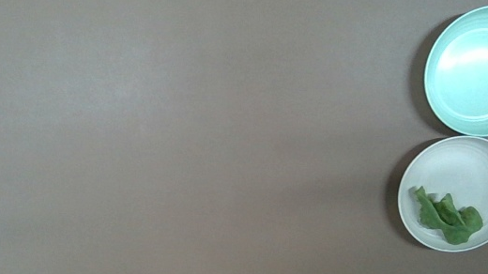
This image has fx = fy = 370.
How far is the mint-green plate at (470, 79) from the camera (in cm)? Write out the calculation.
Actual size: about 18.8 cm
Opposite edges: (470, 11), (470, 134)
Size in pixels = 134 - 11 = 123 px
Distance from the camera = focal length * actual size / size in pixels = 370 * 18.8 / 123 = 56.6 cm
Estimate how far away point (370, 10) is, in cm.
57.1
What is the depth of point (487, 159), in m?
0.597
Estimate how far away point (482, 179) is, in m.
0.607
